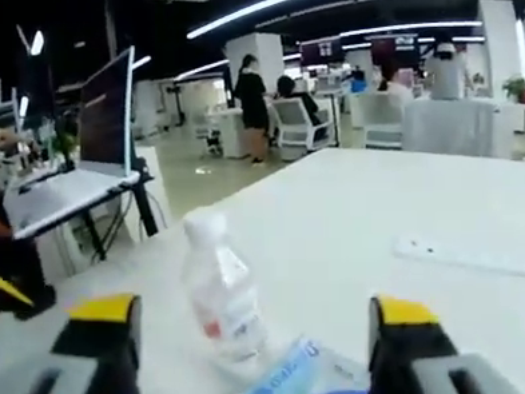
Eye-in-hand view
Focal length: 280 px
If the white cap at column 206, row 223 stays put and the white power strip is nudged sideways toward it, is the white power strip nudged right or left? Return JSON.
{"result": "left"}
Coming at the white power strip from the same side as the bottle at column 215, row 274: is that the left or right in the camera image? Return JSON.
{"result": "left"}
At the same distance, could all of the bottle at column 215, row 274 be captured in a frame sized to just contain the white cap at column 206, row 223? Return JSON.
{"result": "no"}
With depth measured from the camera, does `depth(the white power strip) < depth(the white cap at column 206, row 223)` hold? Return JSON.
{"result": "no"}
If a sensor reports each object's distance from the lens in meters, which reading would be higher, the bottle at column 215, row 274 or the white power strip? Return JSON.
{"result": "the white power strip"}
